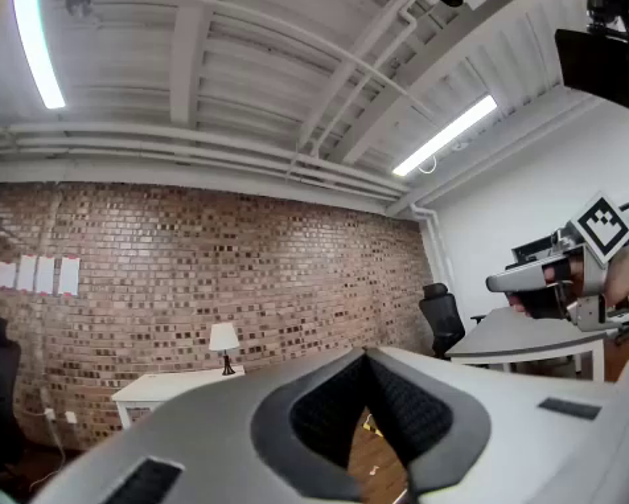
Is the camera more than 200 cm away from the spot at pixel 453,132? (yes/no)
No
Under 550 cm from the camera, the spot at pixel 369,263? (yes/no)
Yes
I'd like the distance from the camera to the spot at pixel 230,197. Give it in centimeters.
Roughly 190.7 cm from the viewpoint.
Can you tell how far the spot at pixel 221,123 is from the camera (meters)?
About 1.705 m from the camera.
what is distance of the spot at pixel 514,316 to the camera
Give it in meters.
I'd estimate 0.989 m.
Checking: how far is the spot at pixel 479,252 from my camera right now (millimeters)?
2205 mm from the camera.
